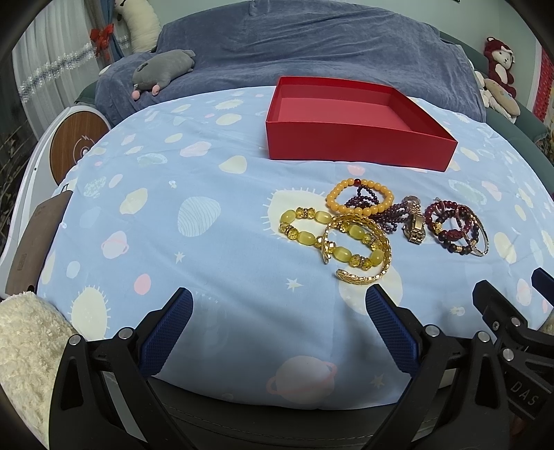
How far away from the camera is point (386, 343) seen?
0.267 ft

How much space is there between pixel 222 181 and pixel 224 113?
0.21m

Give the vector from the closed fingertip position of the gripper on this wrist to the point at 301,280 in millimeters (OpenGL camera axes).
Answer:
(17, -4, -16)

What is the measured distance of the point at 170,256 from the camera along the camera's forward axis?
16.5 cm

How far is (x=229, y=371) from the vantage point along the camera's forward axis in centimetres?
10.9

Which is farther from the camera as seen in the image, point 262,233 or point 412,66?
point 412,66

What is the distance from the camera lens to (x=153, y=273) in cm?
15.4

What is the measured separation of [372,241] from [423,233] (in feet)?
0.18

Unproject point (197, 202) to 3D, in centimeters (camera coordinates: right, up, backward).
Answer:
(-8.0, 2.3, -20.2)

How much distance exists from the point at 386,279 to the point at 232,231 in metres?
0.13

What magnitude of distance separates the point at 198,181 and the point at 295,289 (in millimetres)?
160

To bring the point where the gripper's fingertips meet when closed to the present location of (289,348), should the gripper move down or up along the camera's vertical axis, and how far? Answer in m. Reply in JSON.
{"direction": "down", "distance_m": 0.042}

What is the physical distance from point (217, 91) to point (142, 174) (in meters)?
0.37

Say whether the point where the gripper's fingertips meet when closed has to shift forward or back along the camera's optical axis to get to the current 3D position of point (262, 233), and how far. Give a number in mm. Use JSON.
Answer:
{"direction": "forward", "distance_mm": 44}

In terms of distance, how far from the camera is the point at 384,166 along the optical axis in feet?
0.72

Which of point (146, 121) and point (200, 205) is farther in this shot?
point (146, 121)

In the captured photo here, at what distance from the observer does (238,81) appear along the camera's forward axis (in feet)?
2.55

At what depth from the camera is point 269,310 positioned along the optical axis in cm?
13.4

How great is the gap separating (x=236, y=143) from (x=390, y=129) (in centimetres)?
19.4

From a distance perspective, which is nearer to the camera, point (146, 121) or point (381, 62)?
point (146, 121)

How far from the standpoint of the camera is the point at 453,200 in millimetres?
185

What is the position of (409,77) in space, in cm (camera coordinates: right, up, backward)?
(70.6, 79.0, -77.0)

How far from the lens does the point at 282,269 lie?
15.3cm

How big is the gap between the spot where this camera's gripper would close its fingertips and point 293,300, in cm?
2.1

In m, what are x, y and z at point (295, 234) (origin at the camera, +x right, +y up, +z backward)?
(0.015, -0.008, -0.169)

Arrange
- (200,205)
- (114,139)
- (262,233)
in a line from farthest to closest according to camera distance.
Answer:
(114,139)
(200,205)
(262,233)

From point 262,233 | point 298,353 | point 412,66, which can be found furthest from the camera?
point 412,66
